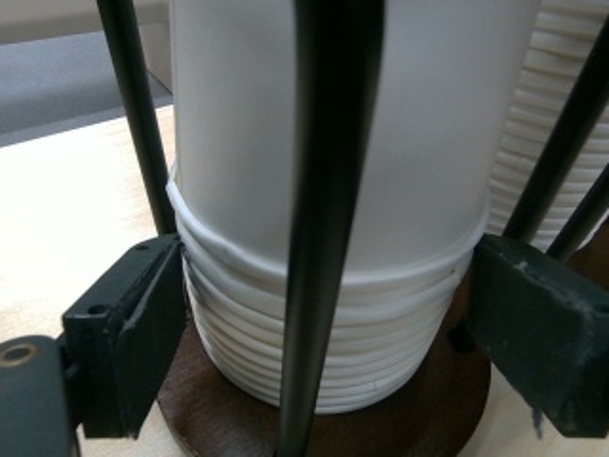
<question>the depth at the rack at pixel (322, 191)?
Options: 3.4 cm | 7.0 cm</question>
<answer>3.4 cm</answer>
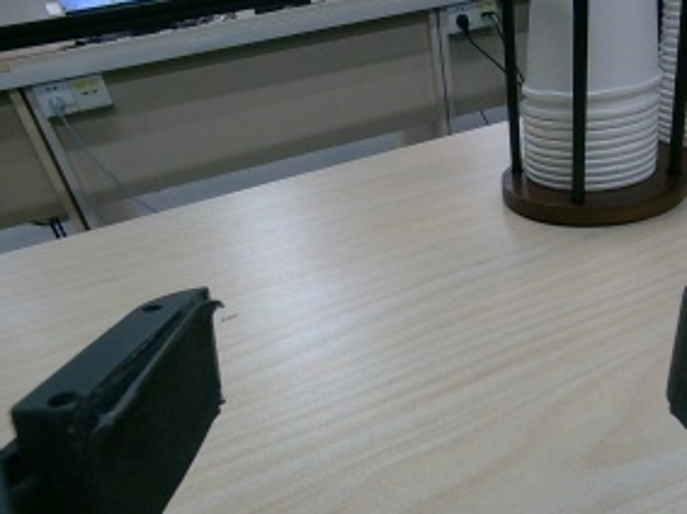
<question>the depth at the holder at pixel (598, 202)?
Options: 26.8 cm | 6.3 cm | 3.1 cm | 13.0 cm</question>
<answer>26.8 cm</answer>
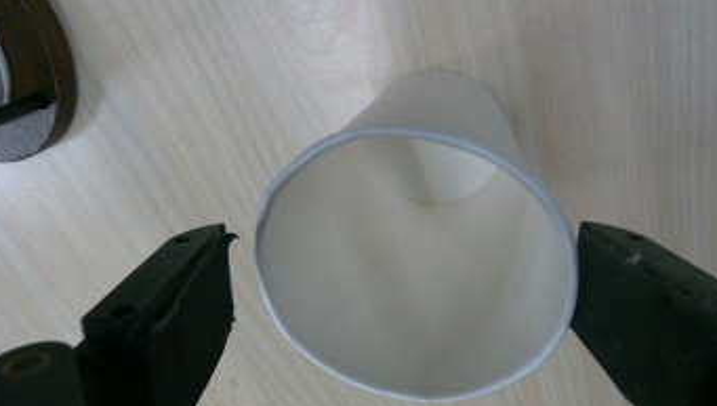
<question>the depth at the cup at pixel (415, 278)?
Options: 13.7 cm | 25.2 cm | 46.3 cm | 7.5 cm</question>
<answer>13.7 cm</answer>
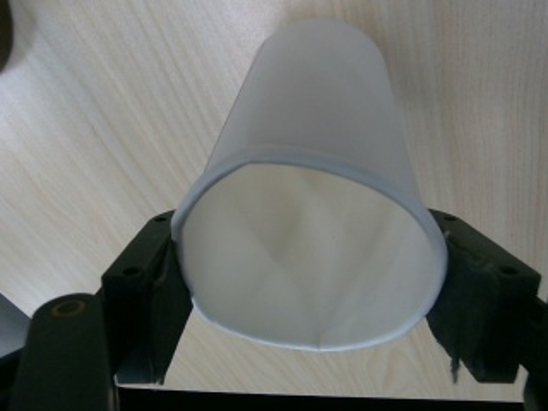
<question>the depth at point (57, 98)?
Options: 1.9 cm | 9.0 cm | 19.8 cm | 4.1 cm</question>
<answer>19.8 cm</answer>
